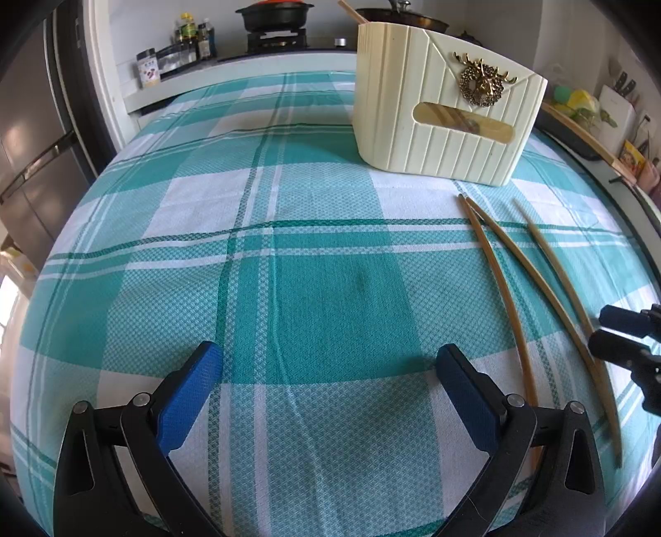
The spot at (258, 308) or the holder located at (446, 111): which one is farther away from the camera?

holder located at (446, 111)

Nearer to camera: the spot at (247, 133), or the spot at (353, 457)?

spot at (353, 457)

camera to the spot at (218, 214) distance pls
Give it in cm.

16.5

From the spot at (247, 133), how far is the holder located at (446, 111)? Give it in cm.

20.8

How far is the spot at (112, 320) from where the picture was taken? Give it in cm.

11.3

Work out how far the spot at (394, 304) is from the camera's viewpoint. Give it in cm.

12.7

